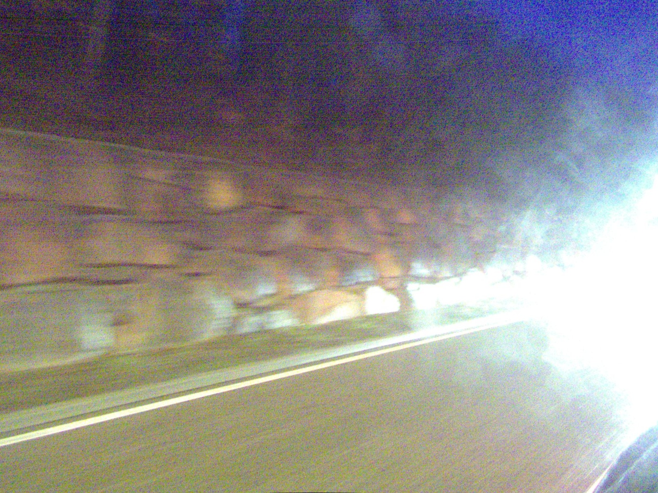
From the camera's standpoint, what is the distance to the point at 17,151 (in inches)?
169

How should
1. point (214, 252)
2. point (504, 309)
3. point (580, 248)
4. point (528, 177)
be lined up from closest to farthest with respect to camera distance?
1. point (214, 252)
2. point (504, 309)
3. point (580, 248)
4. point (528, 177)

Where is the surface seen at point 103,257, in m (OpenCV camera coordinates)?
(-2.68, 0.12, 4.75)

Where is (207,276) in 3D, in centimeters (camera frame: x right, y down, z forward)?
(-169, 40, 563)

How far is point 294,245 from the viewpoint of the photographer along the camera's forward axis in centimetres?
672

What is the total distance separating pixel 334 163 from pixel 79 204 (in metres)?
8.72

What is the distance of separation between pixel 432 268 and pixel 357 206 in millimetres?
2441

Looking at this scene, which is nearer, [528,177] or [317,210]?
[317,210]

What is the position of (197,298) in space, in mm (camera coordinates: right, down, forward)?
(-1743, 661, 5365)

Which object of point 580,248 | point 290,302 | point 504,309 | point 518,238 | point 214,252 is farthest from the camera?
point 580,248

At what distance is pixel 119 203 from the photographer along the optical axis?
4.94 meters

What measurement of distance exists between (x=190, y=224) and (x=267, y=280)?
141cm

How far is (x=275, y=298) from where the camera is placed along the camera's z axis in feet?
20.9

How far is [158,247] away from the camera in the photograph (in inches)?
205

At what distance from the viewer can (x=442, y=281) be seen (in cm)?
921

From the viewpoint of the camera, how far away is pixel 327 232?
7.06 metres

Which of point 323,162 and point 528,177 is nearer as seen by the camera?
point 323,162

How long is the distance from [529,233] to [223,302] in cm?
1006

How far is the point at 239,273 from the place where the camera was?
19.1 feet

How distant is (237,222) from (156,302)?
5.29ft

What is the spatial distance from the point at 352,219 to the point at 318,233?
0.85 metres

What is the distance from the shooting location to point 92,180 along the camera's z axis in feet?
15.6
